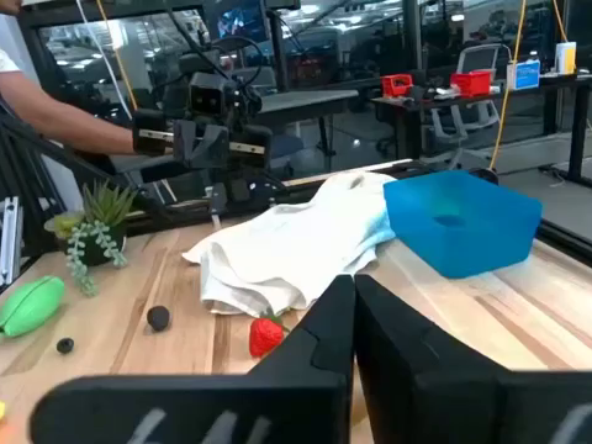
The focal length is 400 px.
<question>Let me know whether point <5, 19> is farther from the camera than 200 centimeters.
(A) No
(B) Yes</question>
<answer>B</answer>
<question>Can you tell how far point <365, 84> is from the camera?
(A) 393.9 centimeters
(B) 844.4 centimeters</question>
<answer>A</answer>
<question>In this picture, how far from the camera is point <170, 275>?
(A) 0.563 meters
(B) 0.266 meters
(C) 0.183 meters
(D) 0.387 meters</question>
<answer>A</answer>
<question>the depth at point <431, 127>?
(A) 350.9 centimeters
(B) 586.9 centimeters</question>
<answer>A</answer>
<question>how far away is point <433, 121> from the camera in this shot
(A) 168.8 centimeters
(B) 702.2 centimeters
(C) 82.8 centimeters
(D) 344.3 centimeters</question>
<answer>D</answer>
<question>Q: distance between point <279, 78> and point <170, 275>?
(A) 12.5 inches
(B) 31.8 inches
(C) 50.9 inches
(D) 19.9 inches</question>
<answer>C</answer>
